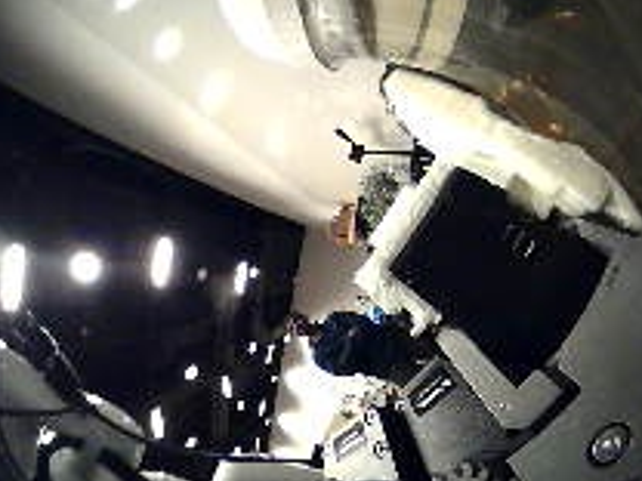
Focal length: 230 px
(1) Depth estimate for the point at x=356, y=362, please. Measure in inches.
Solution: 64.8
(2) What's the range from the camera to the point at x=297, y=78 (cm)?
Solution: 88.2
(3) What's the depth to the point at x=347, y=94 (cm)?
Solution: 92.4
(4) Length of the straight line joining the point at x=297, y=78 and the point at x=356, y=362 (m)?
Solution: 1.807
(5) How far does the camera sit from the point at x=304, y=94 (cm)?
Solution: 98.8
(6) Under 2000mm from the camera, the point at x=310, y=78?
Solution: yes
